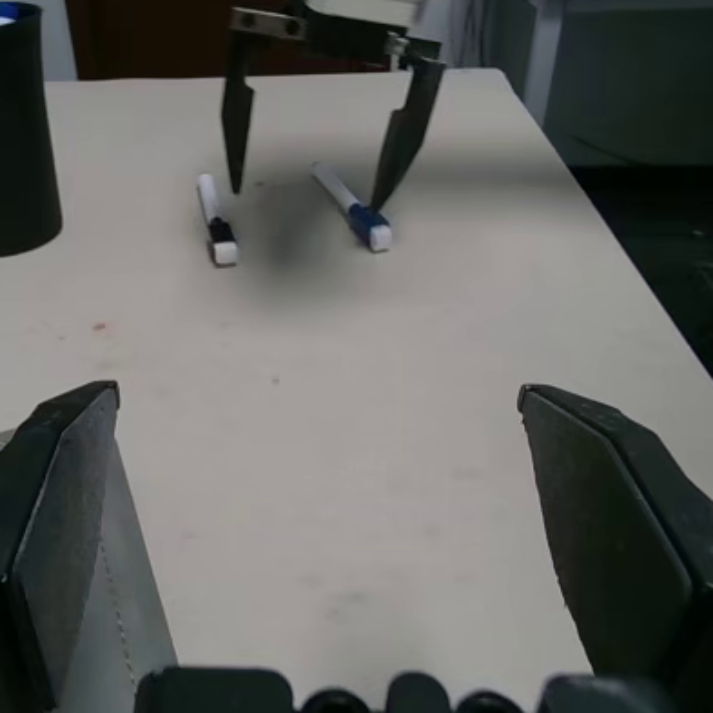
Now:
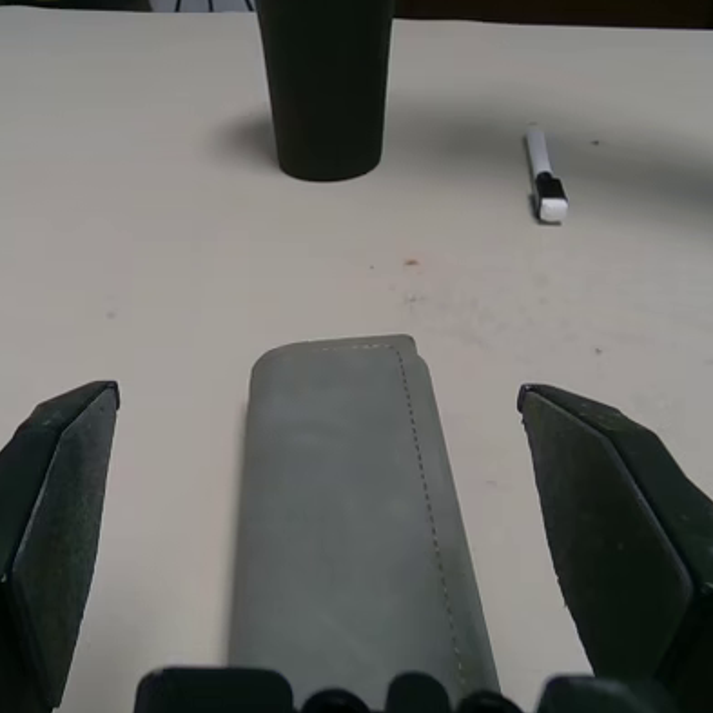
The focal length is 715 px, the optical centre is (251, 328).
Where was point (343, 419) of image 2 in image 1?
hidden
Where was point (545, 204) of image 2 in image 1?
[218, 248]
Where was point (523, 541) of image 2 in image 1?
[224, 589]
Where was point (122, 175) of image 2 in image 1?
out of view
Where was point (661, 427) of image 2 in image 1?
[335, 443]
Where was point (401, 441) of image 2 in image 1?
hidden
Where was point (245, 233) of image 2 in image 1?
out of view
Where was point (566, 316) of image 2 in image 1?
[247, 354]
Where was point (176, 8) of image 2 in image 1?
out of view
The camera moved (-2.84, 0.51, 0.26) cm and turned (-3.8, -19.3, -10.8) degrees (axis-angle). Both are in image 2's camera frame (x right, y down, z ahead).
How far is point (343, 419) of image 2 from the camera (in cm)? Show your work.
Match in image 1: hidden, so can't triangulate
Depth by eye ~ 20.8 cm
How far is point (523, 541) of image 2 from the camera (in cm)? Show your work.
Match in image 1: (224, 589)
Lens distortion: small
Without the rotation = (224, 589) rotated by (3.8, 19.3, 10.8) degrees = (422, 557)
Disparity in x = 422 - 523 = -101 px
Pixels from centre = 422 - 251 = 171 px
Depth = (focal length * move right - pixels from centre * move ahead) / disparity = (715 * (-2.84) - 171 * 0.26) / (-101) = (-2030.6 - 44.46) / (-101) = -2075.06 / (-101) = 20.5 cm
